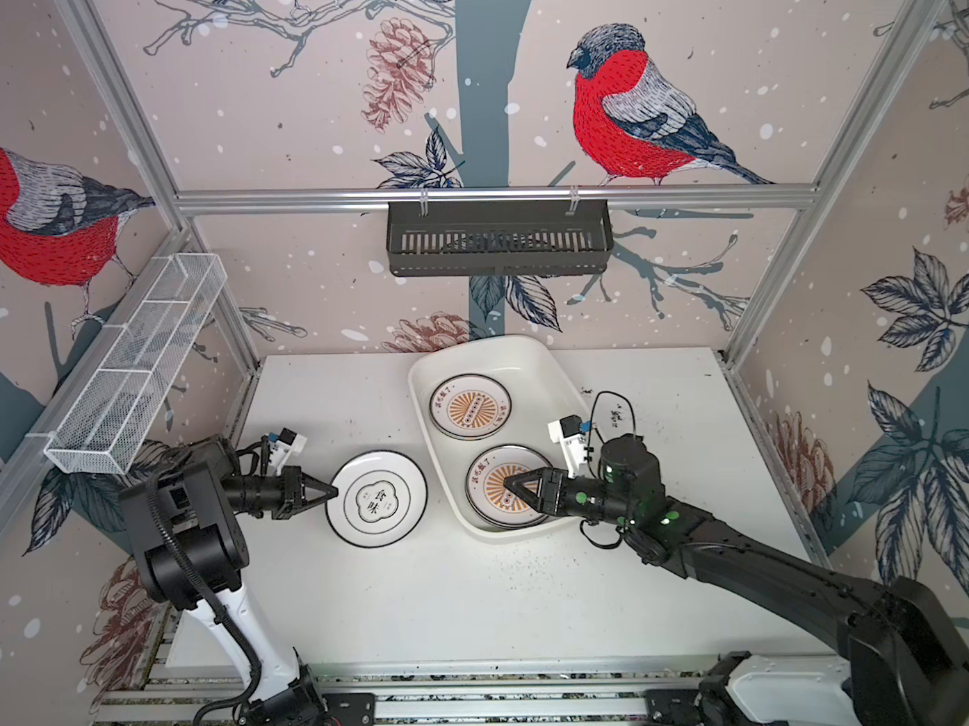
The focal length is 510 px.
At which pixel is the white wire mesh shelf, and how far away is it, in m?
(99, 433), 0.709 m
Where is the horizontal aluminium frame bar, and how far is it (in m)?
(761, 198), 0.941 m
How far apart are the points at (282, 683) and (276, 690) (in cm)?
1.2
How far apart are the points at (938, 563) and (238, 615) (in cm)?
93.5
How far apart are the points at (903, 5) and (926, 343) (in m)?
0.496
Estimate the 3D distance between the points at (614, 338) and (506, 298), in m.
0.295
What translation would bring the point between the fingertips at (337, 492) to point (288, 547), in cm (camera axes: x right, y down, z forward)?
-8.0, 9.3, -2.0
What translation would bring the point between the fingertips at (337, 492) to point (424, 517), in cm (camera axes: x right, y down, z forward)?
15.7, 3.6, -4.0
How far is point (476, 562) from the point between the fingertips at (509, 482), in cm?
21.1
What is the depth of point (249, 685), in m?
0.615
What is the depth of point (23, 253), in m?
0.659
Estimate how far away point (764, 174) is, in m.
0.938
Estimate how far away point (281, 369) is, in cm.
124.2
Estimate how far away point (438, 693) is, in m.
0.782
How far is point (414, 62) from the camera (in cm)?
80.9
